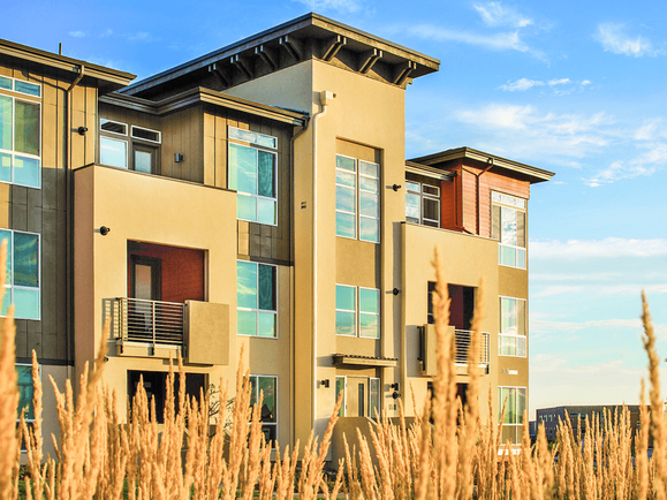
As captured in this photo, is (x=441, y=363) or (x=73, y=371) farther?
(x=73, y=371)

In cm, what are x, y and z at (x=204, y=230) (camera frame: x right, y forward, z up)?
(-291, 2045, 43)

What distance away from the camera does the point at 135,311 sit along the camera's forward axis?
1938 cm

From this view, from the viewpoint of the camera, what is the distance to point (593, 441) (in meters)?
6.96

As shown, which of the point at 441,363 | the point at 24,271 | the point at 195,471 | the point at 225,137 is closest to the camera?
the point at 441,363

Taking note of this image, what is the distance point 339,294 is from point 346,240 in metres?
1.44

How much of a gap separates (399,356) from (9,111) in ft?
39.3

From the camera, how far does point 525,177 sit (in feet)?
104

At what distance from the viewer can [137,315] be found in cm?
1966

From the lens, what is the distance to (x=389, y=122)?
83.0 feet

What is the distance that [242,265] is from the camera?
21868 millimetres

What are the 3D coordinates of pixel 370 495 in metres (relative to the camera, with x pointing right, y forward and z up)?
(0.15, 3.69, -1.00)

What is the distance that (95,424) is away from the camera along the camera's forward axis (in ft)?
8.63

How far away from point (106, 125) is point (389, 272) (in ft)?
27.9

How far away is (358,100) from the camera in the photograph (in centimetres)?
2445

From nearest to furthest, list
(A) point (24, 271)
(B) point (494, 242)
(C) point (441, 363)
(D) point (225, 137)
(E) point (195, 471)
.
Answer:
(C) point (441, 363) → (E) point (195, 471) → (A) point (24, 271) → (D) point (225, 137) → (B) point (494, 242)

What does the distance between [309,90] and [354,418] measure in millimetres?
8388

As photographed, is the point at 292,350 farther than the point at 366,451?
Yes

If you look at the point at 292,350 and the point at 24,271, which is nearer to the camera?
the point at 24,271

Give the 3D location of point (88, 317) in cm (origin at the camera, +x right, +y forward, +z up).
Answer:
(-495, 1831, -136)

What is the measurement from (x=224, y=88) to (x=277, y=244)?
17.7ft

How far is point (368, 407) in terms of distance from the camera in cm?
2431

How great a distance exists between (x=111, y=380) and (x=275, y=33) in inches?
399
